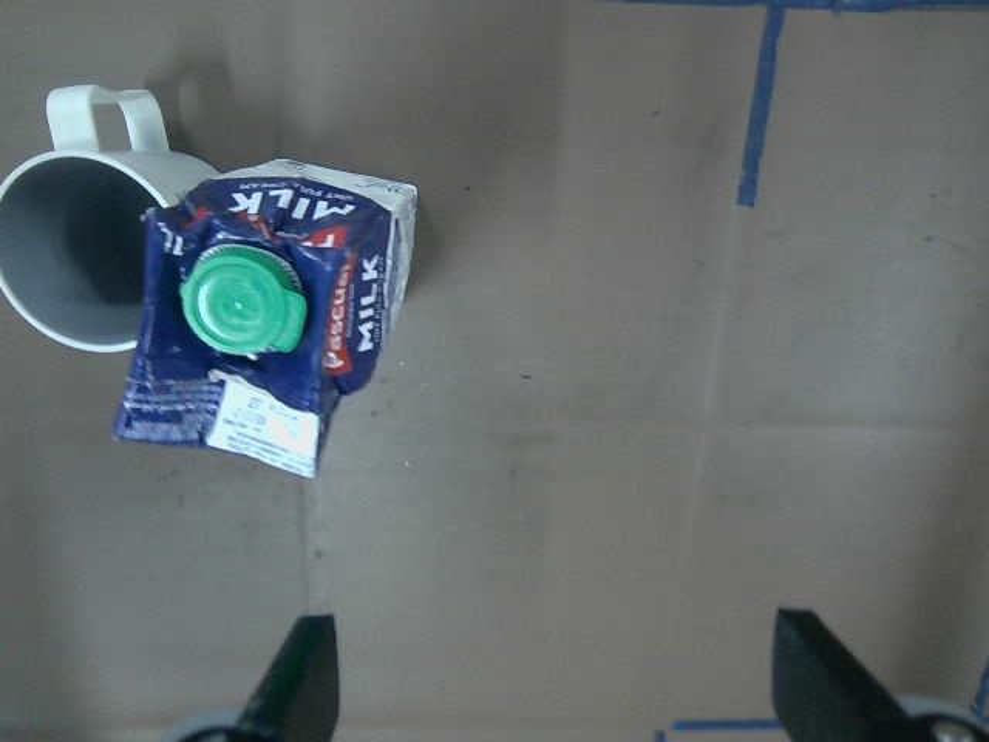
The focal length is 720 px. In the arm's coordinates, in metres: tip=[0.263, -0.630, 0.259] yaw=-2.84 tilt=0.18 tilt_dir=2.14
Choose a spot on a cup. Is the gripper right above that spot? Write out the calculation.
Cup: at (73, 204)
Where the gripper would land: (498, 350)
Offset right in the picture: about -0.193 m
Offset up in the picture: about 0.088 m
Picture right, in the arm's axes = (cos(yaw), sin(yaw)) = (cos(-2.84), sin(-2.84)) = (-0.955, -0.297)
Picture up, in the arm's axes = (-sin(yaw), cos(yaw)) = (0.297, -0.955)
Move = offset right * picture right + offset up * picture up = -0.193 * (-0.955, -0.297) + 0.088 * (0.297, -0.955) = (0.210, -0.027) m
New position = tip + move = (0.263, -0.630) + (0.210, -0.027) = (0.473, -0.657) m
Length of the move = sqrt(0.210^2 + (-0.027)^2) = 0.212 m
Lined up (within 0.02 m)? 0.212 >= 0.02, so no
